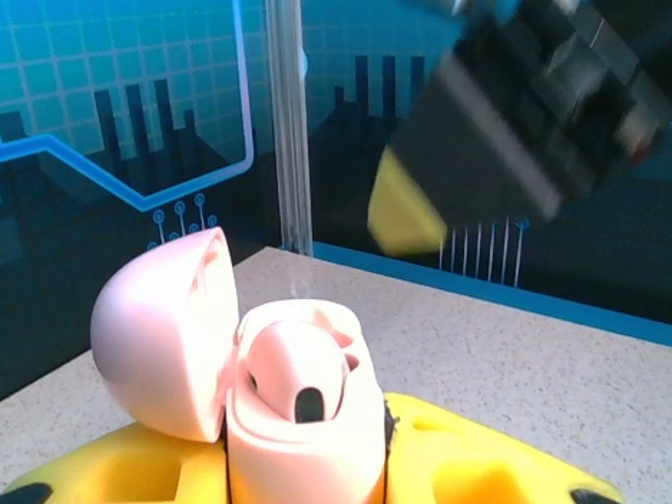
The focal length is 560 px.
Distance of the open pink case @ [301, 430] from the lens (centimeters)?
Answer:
Roughly 6.6 centimetres from the viewpoint.
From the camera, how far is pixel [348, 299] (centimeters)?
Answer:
Depth: 75.6 centimetres.
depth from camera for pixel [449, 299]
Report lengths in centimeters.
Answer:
Pixel [449, 299] sits about 74.9 centimetres away.
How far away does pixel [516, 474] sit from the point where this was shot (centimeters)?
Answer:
About 6.9 centimetres from the camera.
